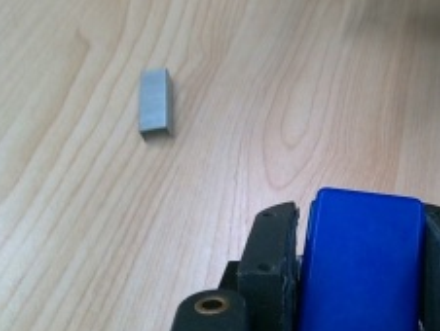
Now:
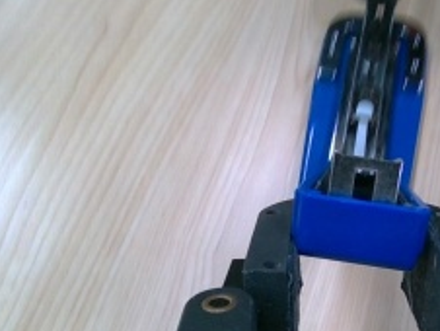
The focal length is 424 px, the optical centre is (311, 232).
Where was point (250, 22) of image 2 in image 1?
[146, 246]
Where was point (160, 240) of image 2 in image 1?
out of view
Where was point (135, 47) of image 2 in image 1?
out of view
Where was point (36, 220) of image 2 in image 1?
out of view
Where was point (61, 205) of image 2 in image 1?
out of view
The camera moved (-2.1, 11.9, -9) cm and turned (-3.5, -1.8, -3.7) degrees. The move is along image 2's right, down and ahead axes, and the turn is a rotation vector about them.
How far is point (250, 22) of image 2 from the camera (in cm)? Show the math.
Same point in image 1: (146, 246)
Lens distortion: small
Corrected for the turn = (146, 246) rotated by (3.5, 1.8, 3.7) degrees = (161, 210)
Disparity in y = 210 - 22 = 188 px
Pixels from centre = 210 - 232 = -22 px
Depth = (focal length × move down - pixels from centre × move ahead) / disparity = (424 × 11.9 - (-22) × (-9)) / 188 = (5045.6 - 198) / 188 = 4847.6 / 188 = 25.8 cm
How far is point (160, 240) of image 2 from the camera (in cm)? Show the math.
Same point in image 1: out of view, so can't triangulate
Depth by eye ≈ 19.9 cm
